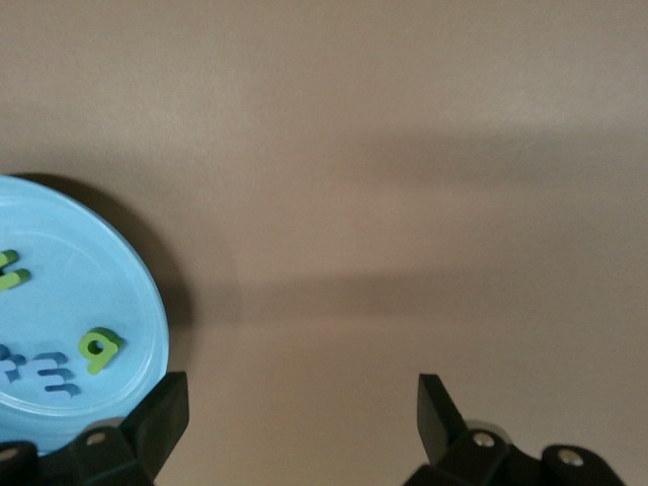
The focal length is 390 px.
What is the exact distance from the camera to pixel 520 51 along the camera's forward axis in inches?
8.86

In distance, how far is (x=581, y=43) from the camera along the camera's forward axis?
22.4cm

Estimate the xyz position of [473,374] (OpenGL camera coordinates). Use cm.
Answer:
(10.6, -9.2, -28.3)

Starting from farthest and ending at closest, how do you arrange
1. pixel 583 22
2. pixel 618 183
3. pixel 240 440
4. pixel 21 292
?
1. pixel 240 440
2. pixel 21 292
3. pixel 618 183
4. pixel 583 22

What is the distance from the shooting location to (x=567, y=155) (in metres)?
0.241

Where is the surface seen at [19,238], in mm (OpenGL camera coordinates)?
(-203, 6, -256)

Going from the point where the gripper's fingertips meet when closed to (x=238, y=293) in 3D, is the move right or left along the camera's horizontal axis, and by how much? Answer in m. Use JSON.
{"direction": "left", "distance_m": 0.050}

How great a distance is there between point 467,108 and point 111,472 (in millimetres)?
238

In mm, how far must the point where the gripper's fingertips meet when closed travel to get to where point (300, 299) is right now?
108

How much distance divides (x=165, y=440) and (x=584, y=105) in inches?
10.86

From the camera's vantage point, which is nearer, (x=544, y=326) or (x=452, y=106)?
(x=452, y=106)

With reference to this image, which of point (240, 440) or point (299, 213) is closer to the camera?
point (299, 213)

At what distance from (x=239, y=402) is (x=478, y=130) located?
0.823 ft

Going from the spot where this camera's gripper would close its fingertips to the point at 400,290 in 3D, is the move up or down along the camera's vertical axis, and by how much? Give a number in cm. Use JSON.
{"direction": "up", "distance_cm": 3.3}

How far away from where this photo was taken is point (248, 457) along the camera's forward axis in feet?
1.007

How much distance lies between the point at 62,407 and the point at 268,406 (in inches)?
5.99

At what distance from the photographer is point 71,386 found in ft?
0.937

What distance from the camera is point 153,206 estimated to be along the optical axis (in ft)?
0.830

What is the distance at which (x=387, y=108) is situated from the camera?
235 mm

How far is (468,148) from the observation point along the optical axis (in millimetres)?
240

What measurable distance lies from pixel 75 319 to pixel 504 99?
0.316 m

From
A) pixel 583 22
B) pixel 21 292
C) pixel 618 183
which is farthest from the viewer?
pixel 21 292

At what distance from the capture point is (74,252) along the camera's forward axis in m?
0.258

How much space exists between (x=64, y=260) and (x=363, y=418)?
0.239 metres

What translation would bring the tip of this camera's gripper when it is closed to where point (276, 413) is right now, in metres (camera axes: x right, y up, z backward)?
(-0.028, -0.063, -0.130)

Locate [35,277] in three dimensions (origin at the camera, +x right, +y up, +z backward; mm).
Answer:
(-198, -21, -264)
